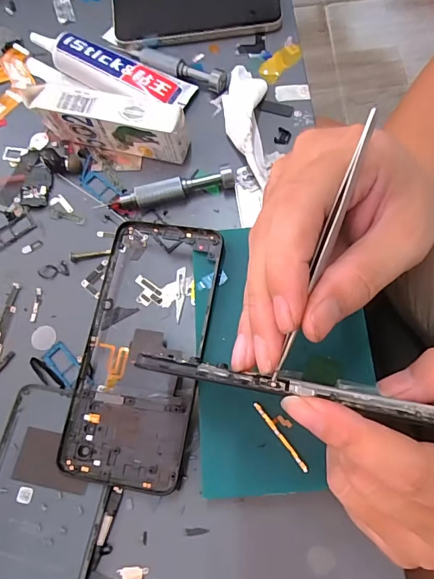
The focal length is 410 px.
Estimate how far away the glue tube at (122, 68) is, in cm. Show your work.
Opposite edges: (30, 39), (190, 101)
Actual span ≈ 13.9 cm
Span in the image = √((190 − 30)² + (101 − 39)²) = 172 px
Depth = focal length × actual span ÷ span in the image = 410 × 13.9 ÷ 172 = 33.1 cm
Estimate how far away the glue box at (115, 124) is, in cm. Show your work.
Opposite edges: (26, 106), (189, 137)
Actual span ≈ 12.5 cm
Span in the image = √((189 − 26)² + (137 − 106)²) = 166 px
Depth = focal length × actual span ÷ span in the image = 410 × 12.5 ÷ 166 = 30.9 cm
